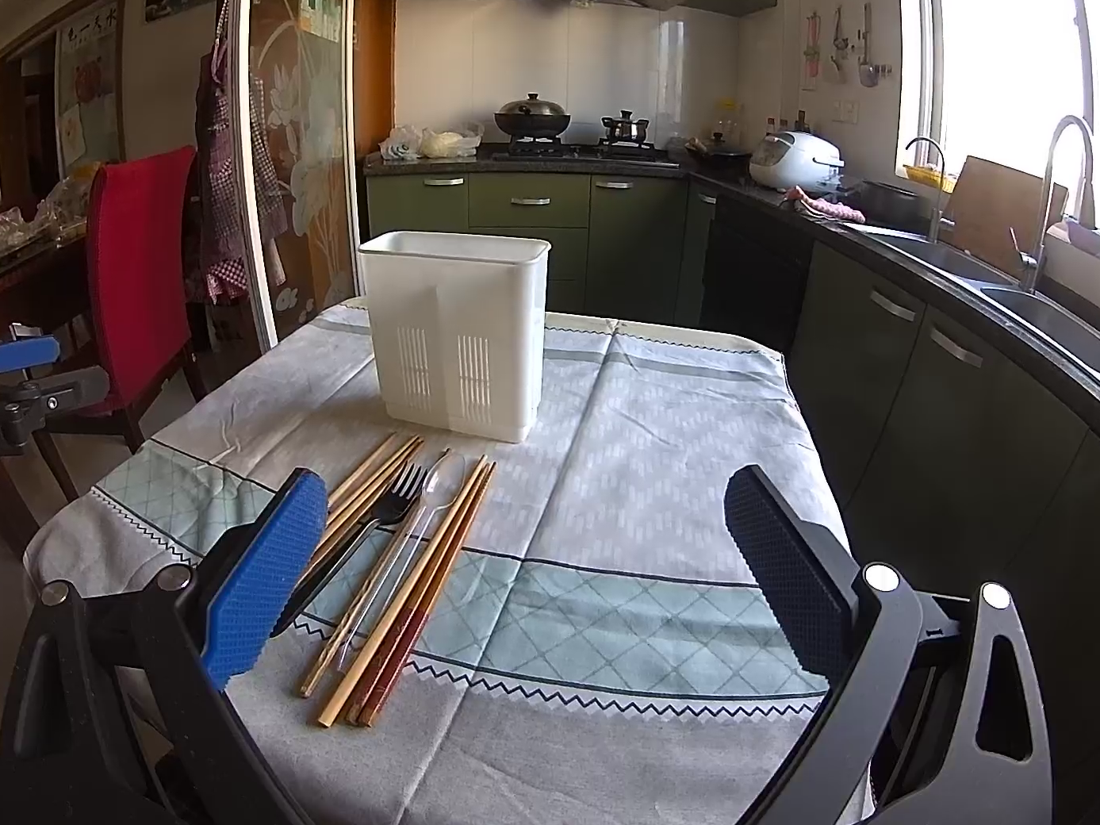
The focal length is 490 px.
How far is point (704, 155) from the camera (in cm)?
183.5
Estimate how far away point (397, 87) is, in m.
2.12
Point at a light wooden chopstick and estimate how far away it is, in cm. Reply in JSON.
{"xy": [366, 700], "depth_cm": 19.6}
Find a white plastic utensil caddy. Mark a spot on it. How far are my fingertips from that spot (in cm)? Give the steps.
Where the fingertips would meet: at (523, 476), depth ≈ 12.9 cm
White plastic utensil caddy: at (454, 302), depth ≈ 36.1 cm
Forward = object depth − fingertip depth = 36.1 − 12.9 = 23.2 cm
Right of the fingertips ≈ -4.9 cm
Down from the fingertips ≈ -6.5 cm
Total distance = √(forward² + right² + down²) = √(23.2² + (-4.9)² + (-6.5)²) = 24.6 cm
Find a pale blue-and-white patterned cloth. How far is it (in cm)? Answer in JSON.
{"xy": [604, 678], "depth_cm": 21.6}
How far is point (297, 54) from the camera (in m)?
1.11
